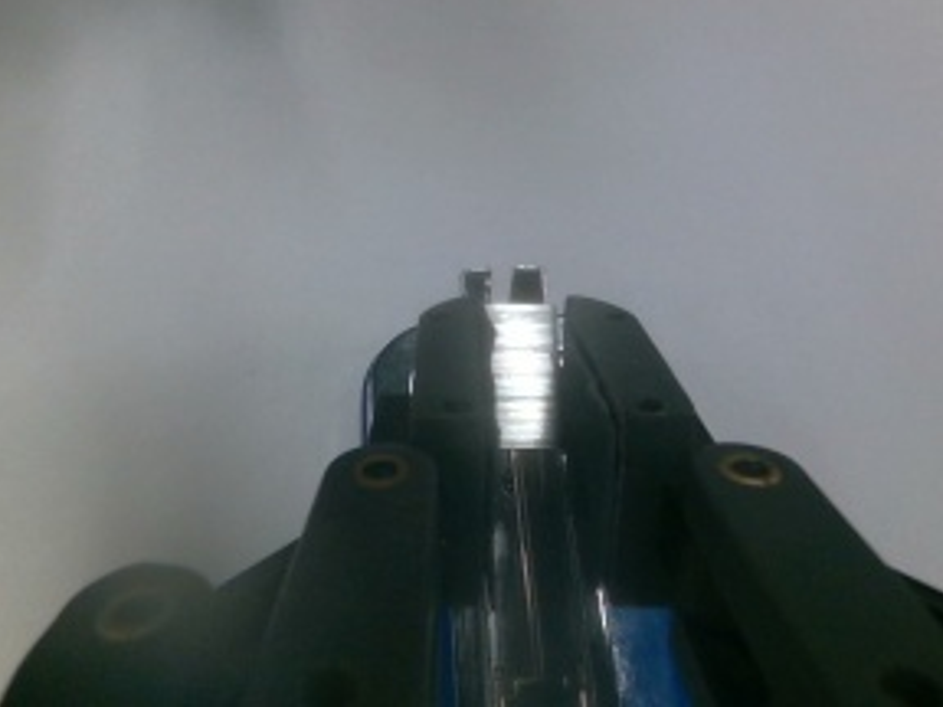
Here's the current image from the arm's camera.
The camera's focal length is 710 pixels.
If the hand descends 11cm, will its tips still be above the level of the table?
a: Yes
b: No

b

